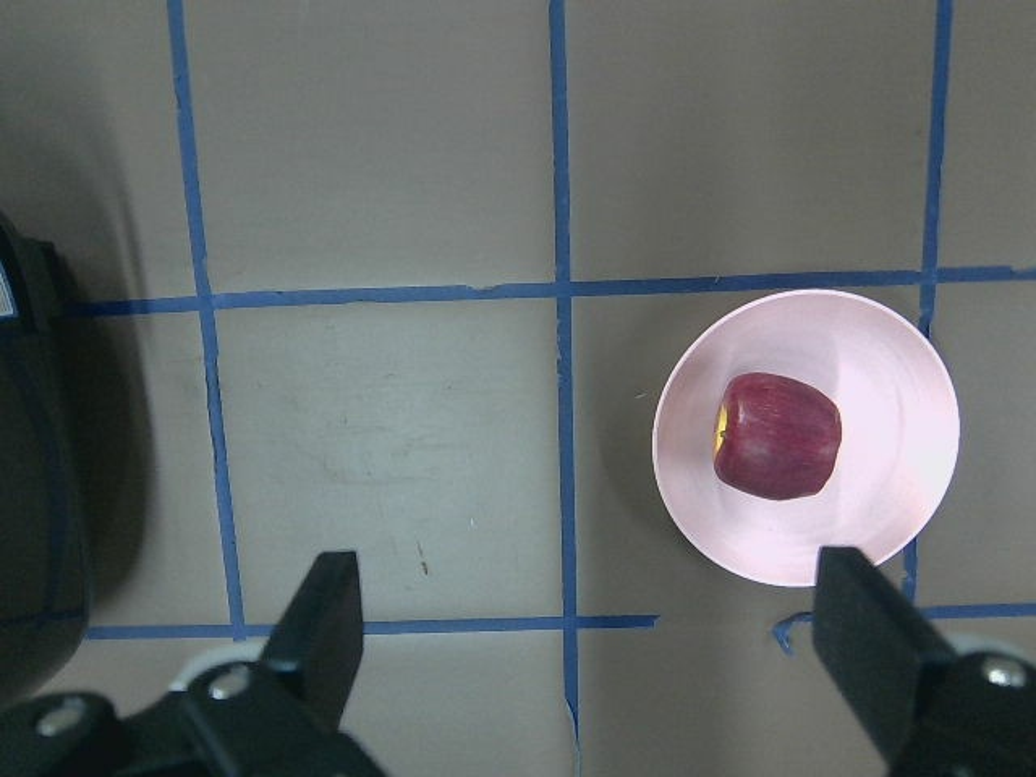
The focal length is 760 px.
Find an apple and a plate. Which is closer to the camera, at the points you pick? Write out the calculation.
Apple: at (779, 434), depth ≈ 43.8 cm
Plate: at (883, 348), depth ≈ 49.3 cm
Comparison: 43.8 < 49.3
Answer: apple
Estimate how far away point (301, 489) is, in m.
0.53
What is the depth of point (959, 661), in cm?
10.8
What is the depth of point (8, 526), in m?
0.42
